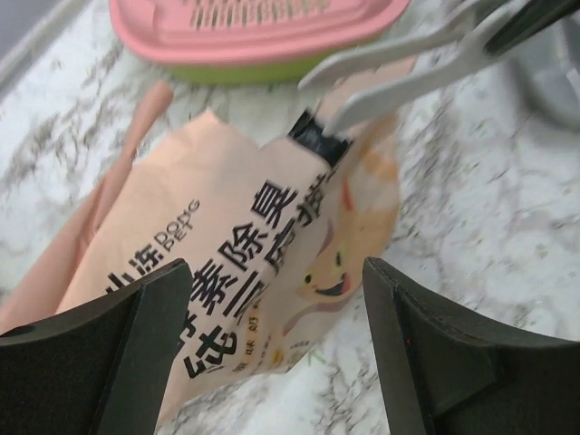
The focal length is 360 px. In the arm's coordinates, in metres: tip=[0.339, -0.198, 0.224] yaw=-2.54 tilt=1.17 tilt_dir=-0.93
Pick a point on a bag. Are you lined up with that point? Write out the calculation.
Bag: at (275, 226)
Where the gripper would land if lowered vertically: (291, 285)
Error right in the image ≈ -0.004 m
Error up in the image ≈ 0.024 m
Image right, in the arm's axes = (cos(yaw), sin(yaw)) = (cos(-2.54), sin(-2.54)) = (-0.824, -0.566)
Image up, in the arm's axes = (-sin(yaw), cos(yaw)) = (0.566, -0.824)
Move = error right × image right + error up × image up = -0.004 × (-0.824, -0.566) + 0.024 × (0.566, -0.824) = (0.017, -0.018) m
New position = tip + move = (0.339, -0.198) + (0.017, -0.018) = (0.356, -0.216) m
Distance to move = √(0.017² + (-0.018)²) = 0.025 m
Lined up (within 0.02 m)? 0.025 ≥ 0.02, so no
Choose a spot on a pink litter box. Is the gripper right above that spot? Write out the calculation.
Pink litter box: at (208, 41)
Where the gripper would land if lowered vertically: (291, 285)
Error right in the image ≈ -0.070 m
Error up in the image ≈ 0.208 m
Image right, in the arm's axes = (cos(yaw), sin(yaw)) = (cos(-2.54), sin(-2.54)) = (-0.824, -0.566)
Image up, in the arm's axes = (-sin(yaw), cos(yaw)) = (0.566, -0.824)
Move = error right × image right + error up × image up = -0.070 × (-0.824, -0.566) + 0.208 × (0.566, -0.824) = (0.175, -0.132) m
New position = tip + move = (0.339, -0.198) + (0.175, -0.132) = (0.514, -0.330) m
Distance to move = √(0.175² + (-0.132)²) = 0.219 m
Lined up (within 0.02 m)? 0.219 ≥ 0.02, so no
